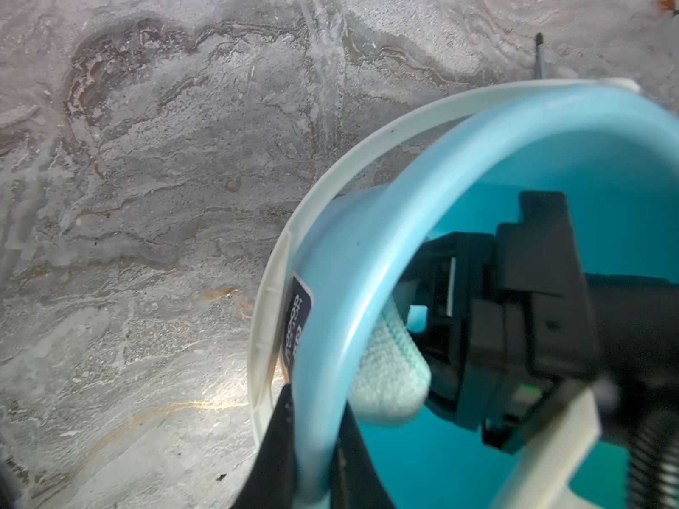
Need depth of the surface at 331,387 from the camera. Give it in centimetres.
6.7
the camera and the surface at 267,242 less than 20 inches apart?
Yep.
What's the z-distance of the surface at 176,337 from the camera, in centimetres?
22.1
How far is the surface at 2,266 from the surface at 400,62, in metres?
0.372
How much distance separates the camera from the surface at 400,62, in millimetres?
291
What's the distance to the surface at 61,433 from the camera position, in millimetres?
198
